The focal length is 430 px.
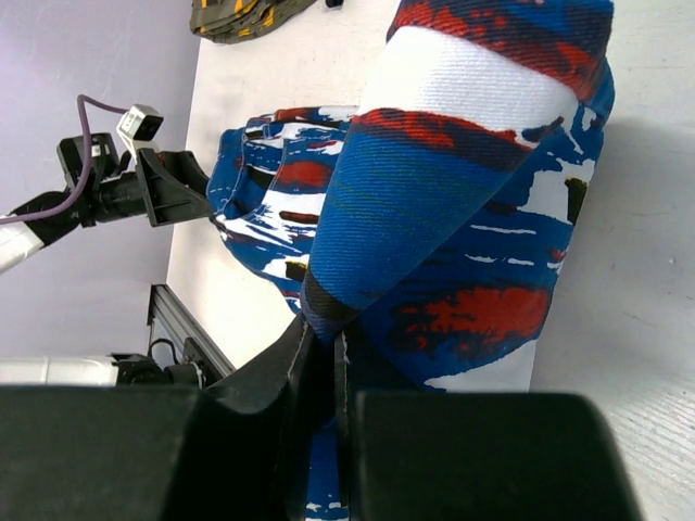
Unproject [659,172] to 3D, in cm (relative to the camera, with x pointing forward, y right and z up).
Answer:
(23.8, 17.6, 5.4)

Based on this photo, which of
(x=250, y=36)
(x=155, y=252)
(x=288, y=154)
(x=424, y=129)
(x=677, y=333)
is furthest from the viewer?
(x=155, y=252)

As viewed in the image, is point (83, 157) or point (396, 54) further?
point (83, 157)

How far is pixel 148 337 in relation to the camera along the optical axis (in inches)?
38.06

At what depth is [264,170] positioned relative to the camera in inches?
20.83

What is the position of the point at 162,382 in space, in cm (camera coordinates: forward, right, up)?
(64.5, -28.3, -17.7)

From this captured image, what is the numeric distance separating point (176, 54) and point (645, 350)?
87.0 cm

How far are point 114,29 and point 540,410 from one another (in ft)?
2.99

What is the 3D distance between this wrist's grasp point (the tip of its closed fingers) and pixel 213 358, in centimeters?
59.9

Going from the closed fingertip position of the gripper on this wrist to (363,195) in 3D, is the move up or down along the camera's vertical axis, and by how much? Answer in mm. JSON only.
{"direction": "up", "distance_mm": 33}

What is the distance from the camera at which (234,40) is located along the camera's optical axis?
0.66 metres

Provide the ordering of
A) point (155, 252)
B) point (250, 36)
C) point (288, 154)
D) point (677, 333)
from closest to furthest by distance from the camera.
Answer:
point (677, 333) → point (288, 154) → point (250, 36) → point (155, 252)

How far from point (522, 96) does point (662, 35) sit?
22.7cm

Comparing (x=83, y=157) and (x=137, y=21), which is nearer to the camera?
(x=83, y=157)

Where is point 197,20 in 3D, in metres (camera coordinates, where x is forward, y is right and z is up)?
(0.644, -0.231, 0.378)

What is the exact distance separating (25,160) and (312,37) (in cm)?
55.6

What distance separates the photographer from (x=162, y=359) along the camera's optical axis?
900 millimetres

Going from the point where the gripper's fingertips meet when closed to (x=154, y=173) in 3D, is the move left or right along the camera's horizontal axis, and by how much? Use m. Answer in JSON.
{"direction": "left", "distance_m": 0.242}

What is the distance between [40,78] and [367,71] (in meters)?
0.60

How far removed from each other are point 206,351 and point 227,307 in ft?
0.35

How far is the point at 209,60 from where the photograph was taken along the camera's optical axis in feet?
2.45

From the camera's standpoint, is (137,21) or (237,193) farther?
(137,21)

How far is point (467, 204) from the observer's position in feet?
0.33

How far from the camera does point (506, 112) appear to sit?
0.09 metres

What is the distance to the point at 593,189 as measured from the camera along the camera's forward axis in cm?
26.4

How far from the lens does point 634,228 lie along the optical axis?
0.25 meters

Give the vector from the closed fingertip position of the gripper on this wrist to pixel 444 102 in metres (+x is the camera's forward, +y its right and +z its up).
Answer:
(-0.060, 0.027, 0.051)
